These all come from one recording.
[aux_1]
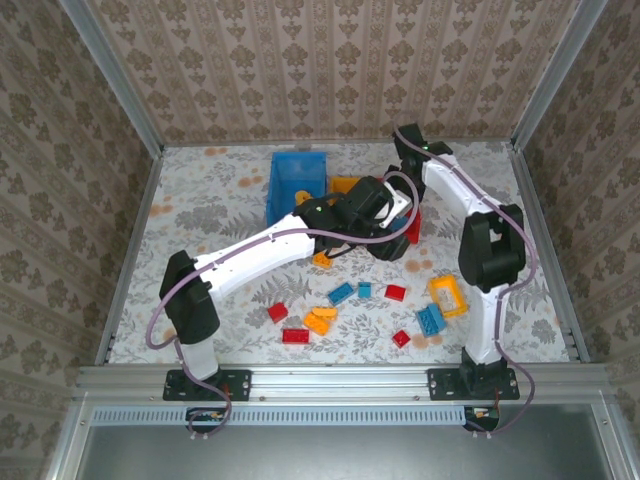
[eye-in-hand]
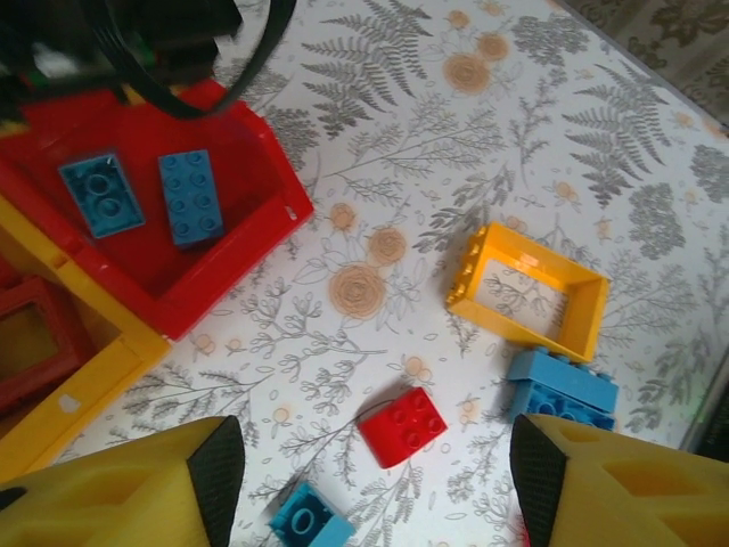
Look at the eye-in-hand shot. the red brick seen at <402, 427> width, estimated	3.3 cm
